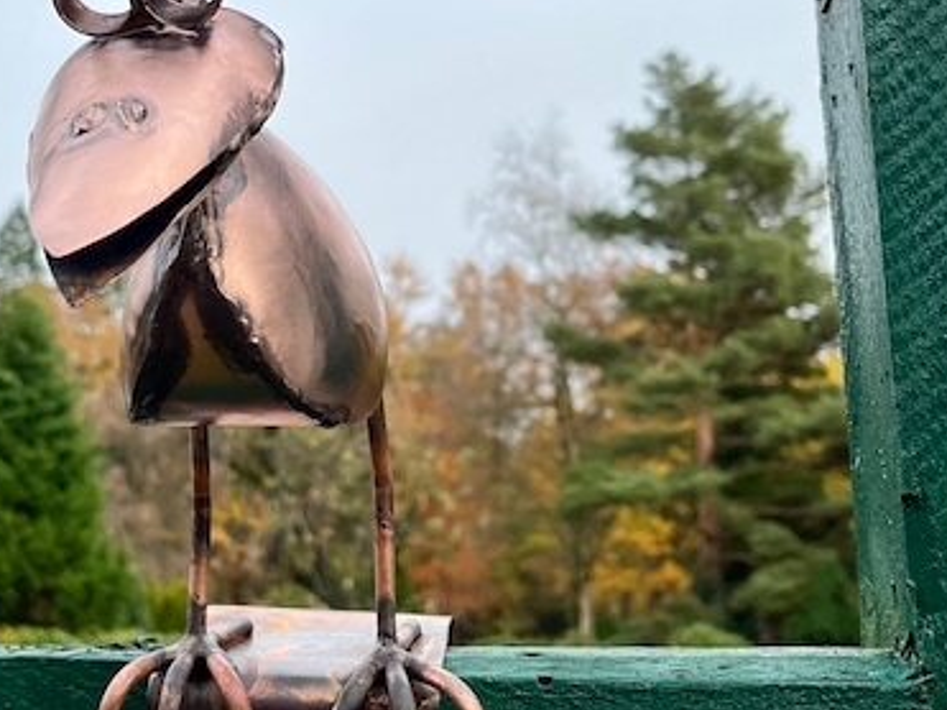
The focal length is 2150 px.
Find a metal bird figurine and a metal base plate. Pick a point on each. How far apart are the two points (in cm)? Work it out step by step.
Metal bird figurine: at (205, 195), depth ≈ 66.0 cm
Metal base plate: at (307, 670), depth ≈ 75.9 cm
Difference in the image plane ≈ 17.0 cm
Depth difference = 75.9 - 66.0 = 9.9 cm
Straight-line distance = √(difference in the image plane² + depth difference²) = √(17.0² + 9.9²) = 19.7 cm
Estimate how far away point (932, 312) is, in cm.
79.2
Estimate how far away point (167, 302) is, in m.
0.673
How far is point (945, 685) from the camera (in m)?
0.767
